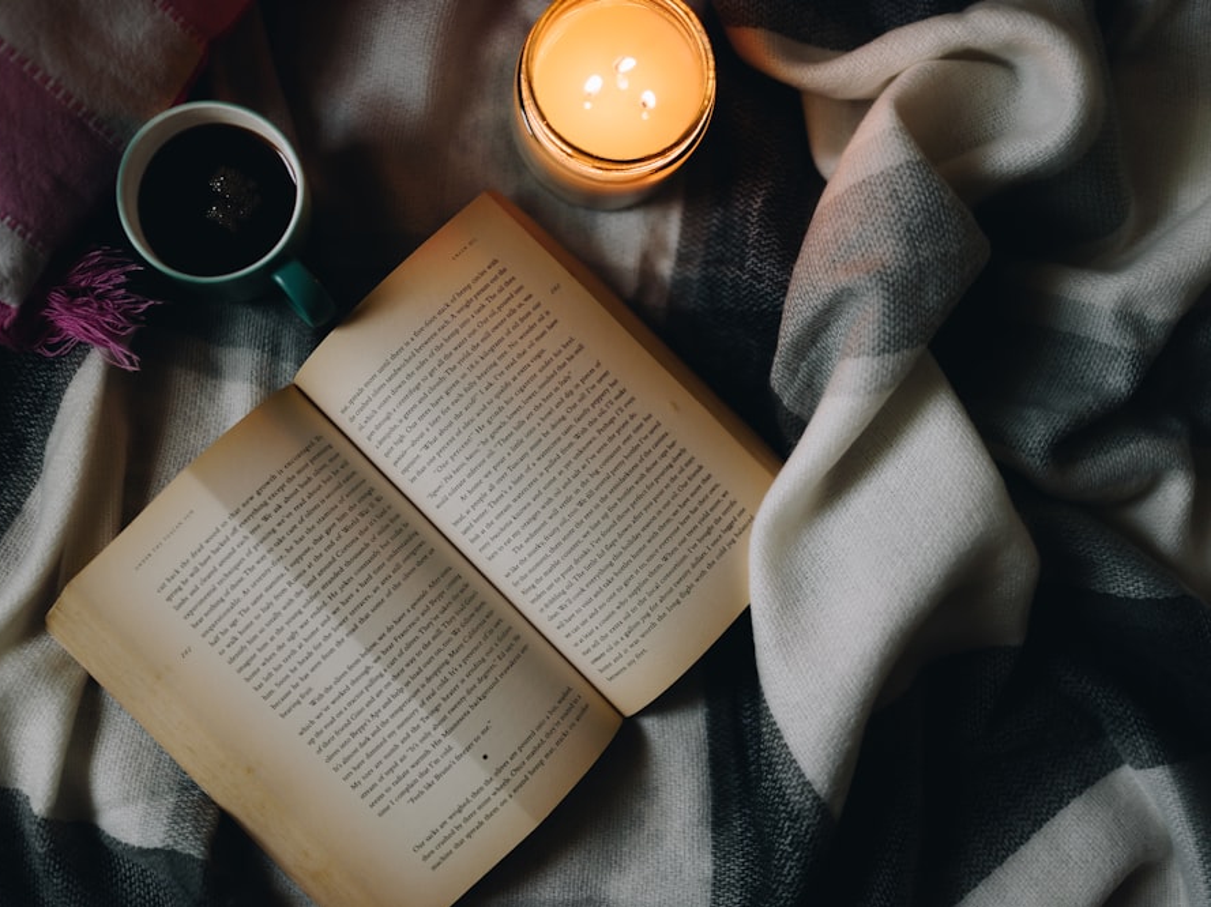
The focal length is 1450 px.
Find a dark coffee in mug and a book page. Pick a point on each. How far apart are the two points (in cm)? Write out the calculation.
Dark coffee in mug: pixel (215, 199), depth: about 60.0 cm
Book page: pixel (548, 448), depth: about 60.5 cm
Offset across the image: about 17.2 cm
Depth offset = 60.5 - 60.0 = 0.5 cm
Total distance = sqrt(offset across the image^2 + depth offset^2) = sqrt(17.2^2 + 0.5^2) = 17.2 cm
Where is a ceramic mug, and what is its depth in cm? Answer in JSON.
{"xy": [221, 204], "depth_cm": 59.9}
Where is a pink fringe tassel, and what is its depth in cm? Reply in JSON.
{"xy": [79, 312], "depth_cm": 59.7}
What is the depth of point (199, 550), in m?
0.591
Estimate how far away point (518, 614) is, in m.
0.606
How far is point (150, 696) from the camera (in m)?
0.591
